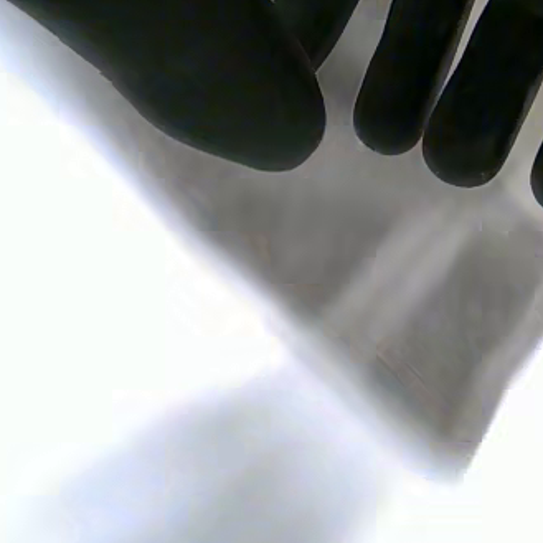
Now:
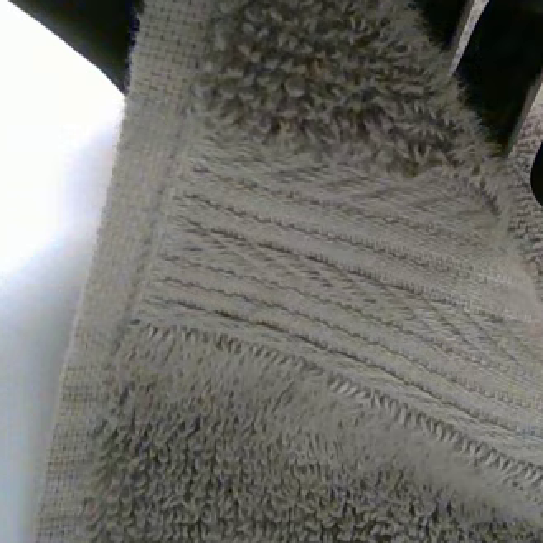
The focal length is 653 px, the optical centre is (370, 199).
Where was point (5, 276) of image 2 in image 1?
out of view
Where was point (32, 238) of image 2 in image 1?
out of view
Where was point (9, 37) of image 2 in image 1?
out of view
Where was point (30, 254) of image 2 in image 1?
out of view
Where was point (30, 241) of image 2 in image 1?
out of view
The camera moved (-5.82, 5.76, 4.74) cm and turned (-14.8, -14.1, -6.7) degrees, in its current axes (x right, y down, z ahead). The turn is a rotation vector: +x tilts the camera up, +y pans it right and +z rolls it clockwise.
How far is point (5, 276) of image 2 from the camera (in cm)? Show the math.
Same point in image 1: out of view, so can't triangulate
Depth by eye ~ 11.9 cm
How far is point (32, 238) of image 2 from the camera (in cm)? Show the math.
Same point in image 1: out of view, so can't triangulate
Depth by eye ~ 12.4 cm
